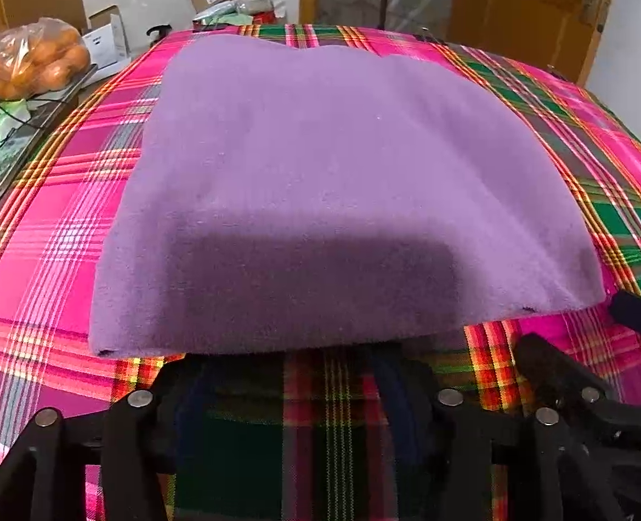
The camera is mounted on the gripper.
- Is the distance from the camera to the point at (71, 182) greater than the distance to the point at (94, 302)?
- yep
- Estimate the distance from the camera to the point at (349, 155). (Unit: cm)
- Close to 12.9 cm.
- How much further away from here is the point at (321, 356) than the point at (303, 324), in cm?
- About 3.0 cm.
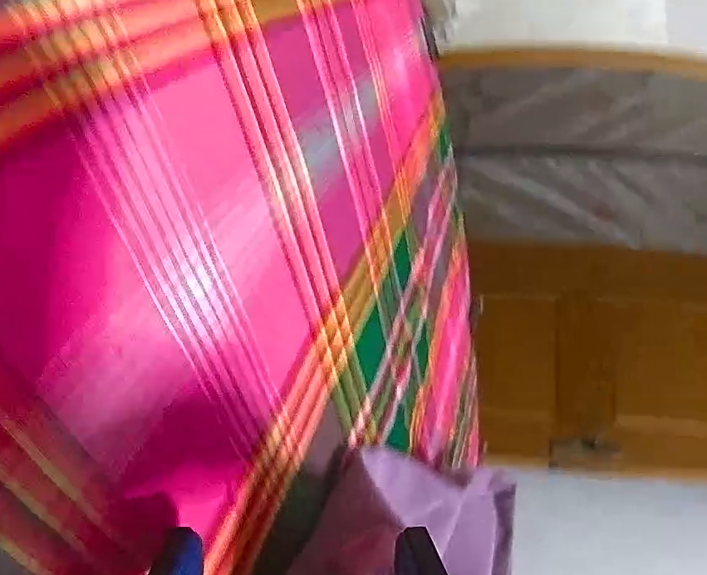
- Is the distance from the camera to the point at (450, 368) greater than the distance to the point at (642, 179)?
- nope
- Estimate the distance from the camera to the point at (452, 445). (Unit: cm)
- Close to 46.0 cm.
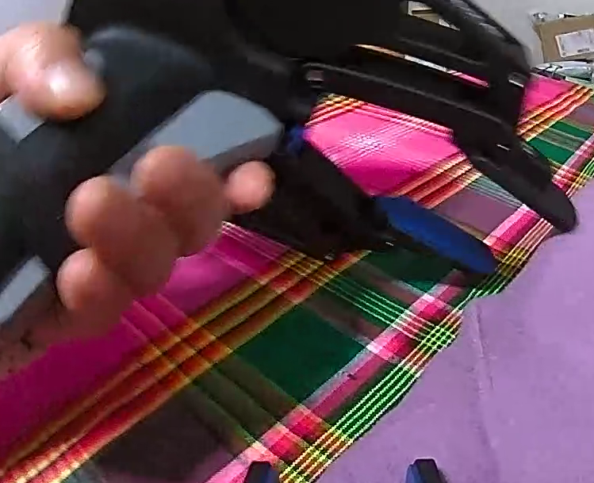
- Is the distance from the camera to the point at (373, 12) greater than the distance to the point at (511, 166)?
- nope
- Estimate the distance from the camera to the point at (300, 300). (Unit: cm)
- Close to 20.0 cm.
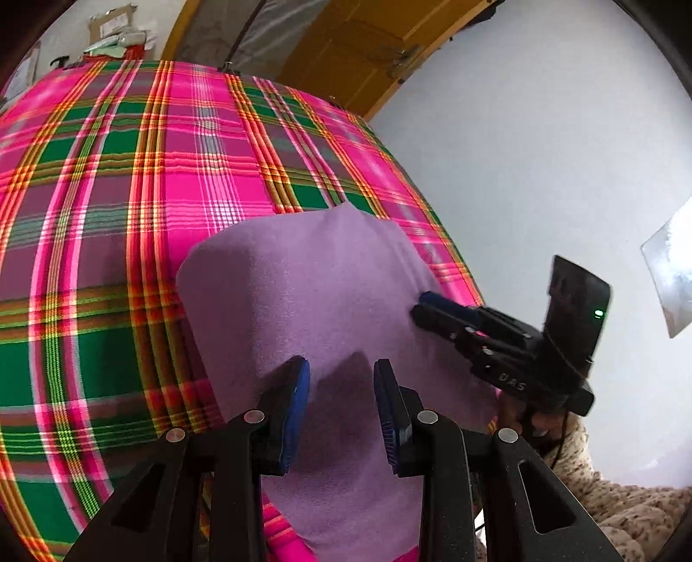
- Is the distance from the camera to the point at (137, 280) greater than the distance to the point at (155, 415)?
- yep
- Estimate the distance from the camera to the point at (285, 408). (Unit: cm)
- Close to 8.3 cm.
